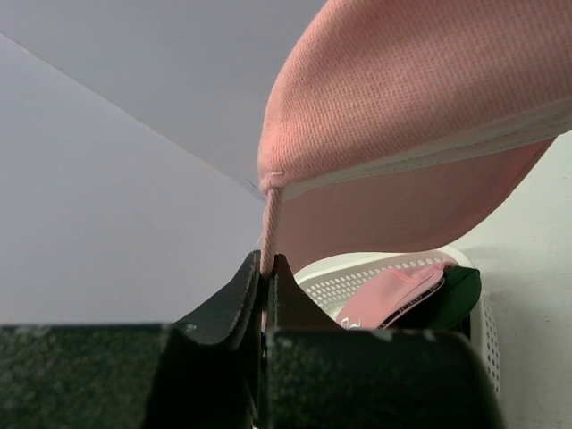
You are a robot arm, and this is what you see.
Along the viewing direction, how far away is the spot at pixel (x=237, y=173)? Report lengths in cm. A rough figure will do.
84 cm
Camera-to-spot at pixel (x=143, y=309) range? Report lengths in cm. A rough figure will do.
67 cm
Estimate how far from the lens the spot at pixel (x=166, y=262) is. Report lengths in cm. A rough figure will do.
72 cm
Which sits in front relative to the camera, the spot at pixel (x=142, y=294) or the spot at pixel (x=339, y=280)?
The spot at pixel (x=339, y=280)
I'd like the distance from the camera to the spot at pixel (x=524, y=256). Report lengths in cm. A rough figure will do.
40 cm
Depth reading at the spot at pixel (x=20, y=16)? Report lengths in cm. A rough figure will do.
61 cm
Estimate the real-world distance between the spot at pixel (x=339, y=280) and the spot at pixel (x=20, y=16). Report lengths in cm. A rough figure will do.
72 cm
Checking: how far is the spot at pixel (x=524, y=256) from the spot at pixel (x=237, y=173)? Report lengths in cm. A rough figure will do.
61 cm
